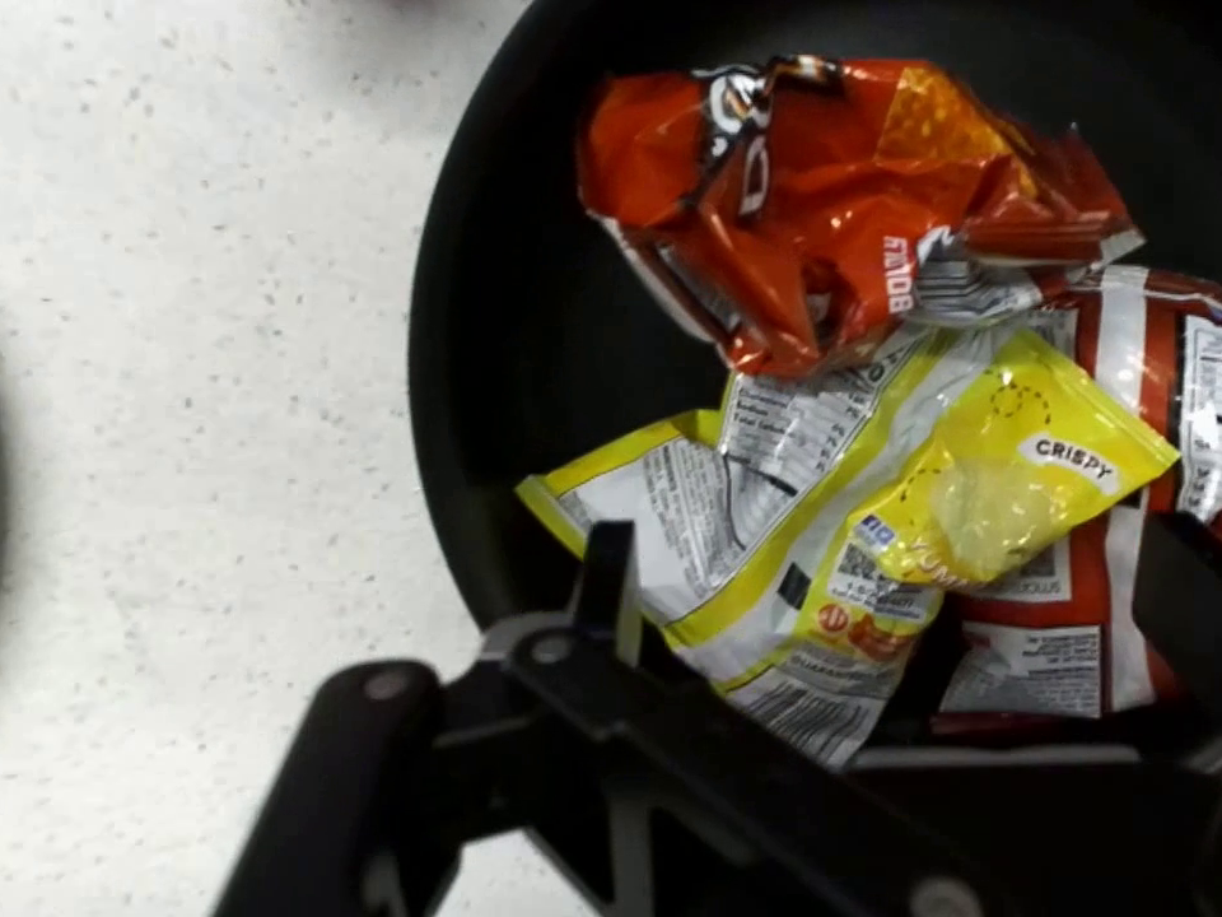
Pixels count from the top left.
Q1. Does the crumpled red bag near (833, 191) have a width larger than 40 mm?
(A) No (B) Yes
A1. (B) Yes

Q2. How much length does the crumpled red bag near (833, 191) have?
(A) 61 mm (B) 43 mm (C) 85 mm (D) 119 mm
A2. (D) 119 mm

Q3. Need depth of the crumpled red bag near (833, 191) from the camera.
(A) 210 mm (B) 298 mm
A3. (A) 210 mm

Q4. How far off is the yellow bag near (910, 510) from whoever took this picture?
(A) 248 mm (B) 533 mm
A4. (A) 248 mm

